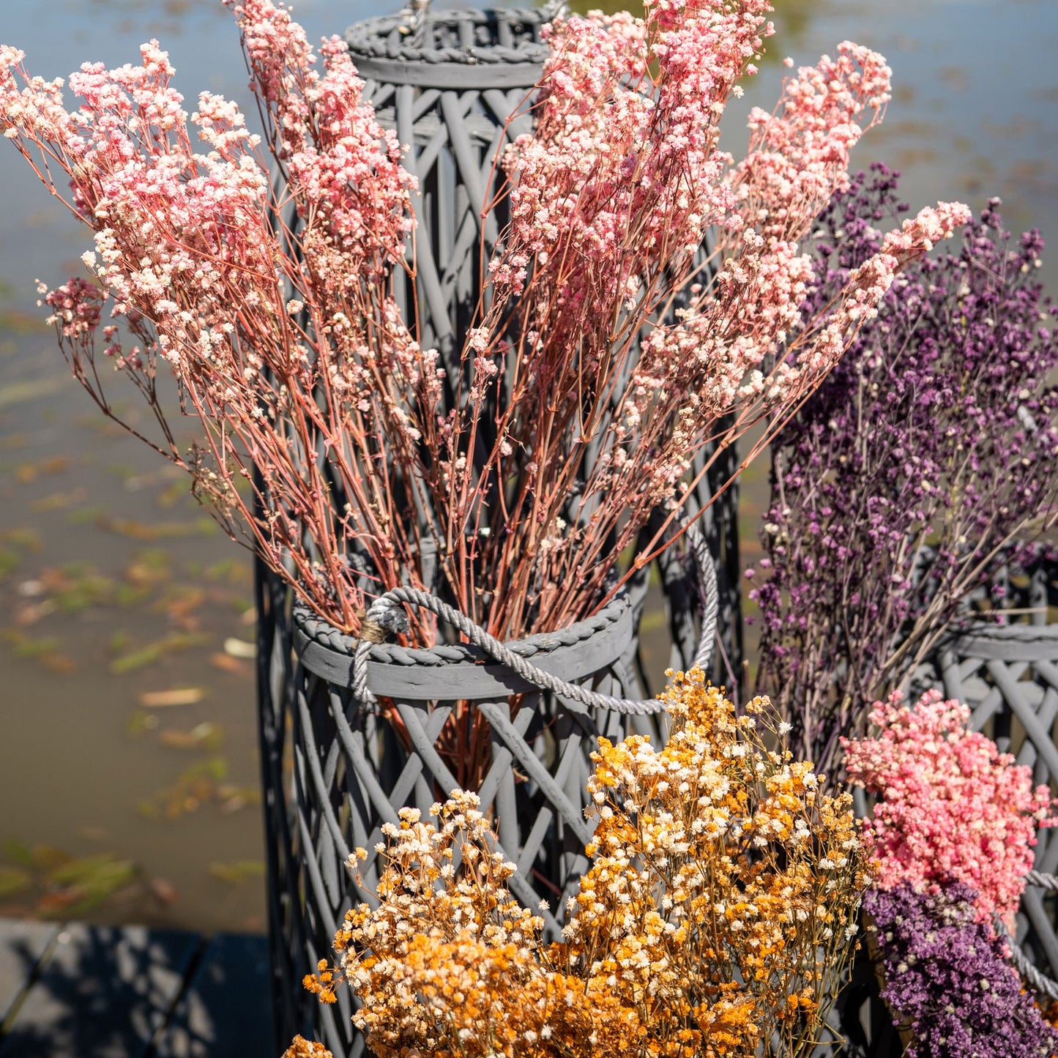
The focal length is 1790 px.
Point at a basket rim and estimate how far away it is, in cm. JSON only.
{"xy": [463, 657], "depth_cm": 100.5}
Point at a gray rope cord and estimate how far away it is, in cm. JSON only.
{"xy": [518, 661], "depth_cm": 99.0}
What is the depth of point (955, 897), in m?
1.045
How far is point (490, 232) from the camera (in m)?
1.106
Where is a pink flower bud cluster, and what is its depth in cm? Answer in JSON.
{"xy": [810, 140], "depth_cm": 104.5}
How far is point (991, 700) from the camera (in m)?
1.157
